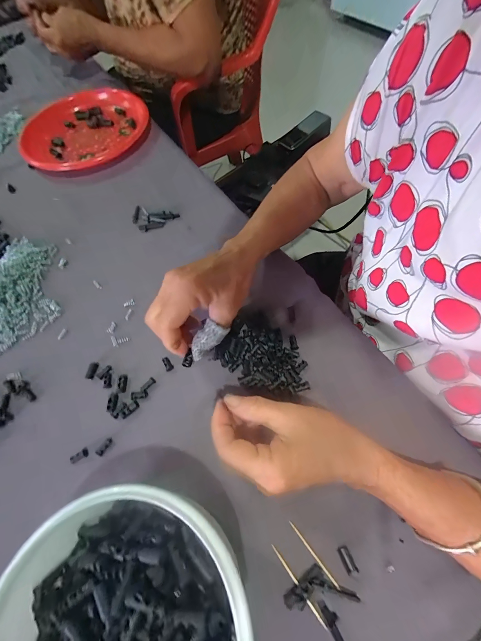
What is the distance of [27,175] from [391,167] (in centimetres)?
55.4

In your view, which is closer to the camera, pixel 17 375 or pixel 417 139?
pixel 417 139

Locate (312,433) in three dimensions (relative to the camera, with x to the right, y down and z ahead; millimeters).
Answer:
(53, 83, 198)

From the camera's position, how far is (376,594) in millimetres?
206

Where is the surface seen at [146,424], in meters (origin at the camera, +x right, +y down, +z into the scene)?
(-0.095, 0.106, 0.275)

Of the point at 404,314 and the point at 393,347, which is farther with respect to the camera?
the point at 393,347

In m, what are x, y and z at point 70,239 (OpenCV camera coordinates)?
(-0.247, -0.118, 0.391)

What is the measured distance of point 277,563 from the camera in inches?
8.71

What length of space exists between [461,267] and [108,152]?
527mm

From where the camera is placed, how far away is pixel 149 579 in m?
0.173

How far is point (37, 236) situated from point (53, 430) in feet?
0.945

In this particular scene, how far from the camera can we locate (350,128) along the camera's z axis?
9.59 inches

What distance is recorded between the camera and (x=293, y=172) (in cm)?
32.8

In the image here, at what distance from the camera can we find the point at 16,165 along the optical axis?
467 millimetres

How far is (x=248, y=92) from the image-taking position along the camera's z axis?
732mm

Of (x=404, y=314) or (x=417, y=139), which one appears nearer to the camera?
(x=417, y=139)

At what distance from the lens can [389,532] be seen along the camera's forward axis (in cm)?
22.1

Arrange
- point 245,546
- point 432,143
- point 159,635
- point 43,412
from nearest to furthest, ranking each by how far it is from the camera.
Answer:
point 159,635
point 432,143
point 245,546
point 43,412

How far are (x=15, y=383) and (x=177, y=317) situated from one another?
0.222 meters

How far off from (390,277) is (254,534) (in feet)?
0.846

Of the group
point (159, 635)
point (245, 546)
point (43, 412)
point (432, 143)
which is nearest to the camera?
point (159, 635)

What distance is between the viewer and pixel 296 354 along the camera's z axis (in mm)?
290

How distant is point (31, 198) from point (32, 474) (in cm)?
40.4
